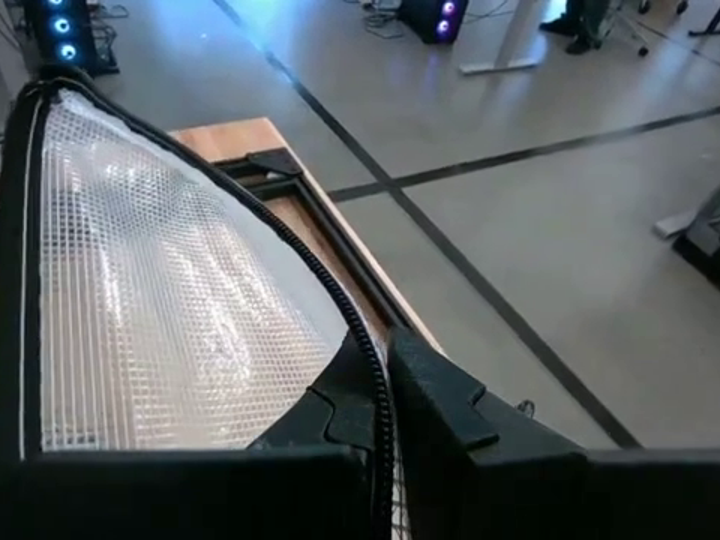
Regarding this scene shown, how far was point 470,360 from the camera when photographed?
1.633m

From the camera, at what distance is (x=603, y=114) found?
3.127 meters

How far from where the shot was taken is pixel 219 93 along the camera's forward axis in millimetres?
2540

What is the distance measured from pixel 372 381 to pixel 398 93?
300.3 centimetres

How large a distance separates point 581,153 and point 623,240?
70.6 centimetres

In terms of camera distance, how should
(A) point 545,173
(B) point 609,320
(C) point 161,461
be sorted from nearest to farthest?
(C) point 161,461 < (B) point 609,320 < (A) point 545,173

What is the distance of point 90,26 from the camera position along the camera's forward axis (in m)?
2.263

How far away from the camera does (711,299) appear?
2071mm

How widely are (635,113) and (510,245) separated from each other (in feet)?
6.109

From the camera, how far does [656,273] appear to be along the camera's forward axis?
2.116m

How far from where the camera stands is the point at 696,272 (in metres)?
2.173

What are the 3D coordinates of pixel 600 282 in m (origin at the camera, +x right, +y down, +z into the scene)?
(0.981, 0.052, 2.016)

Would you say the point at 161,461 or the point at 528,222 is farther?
the point at 528,222

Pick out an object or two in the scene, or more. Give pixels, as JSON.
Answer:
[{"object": "mesh pouch", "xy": [152, 314]}]

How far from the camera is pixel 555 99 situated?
124.36 inches

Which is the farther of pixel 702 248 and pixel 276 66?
pixel 276 66

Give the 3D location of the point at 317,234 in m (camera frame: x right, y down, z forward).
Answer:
(-0.054, -0.044, 0.607)

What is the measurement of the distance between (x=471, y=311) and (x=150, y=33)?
255.5 cm
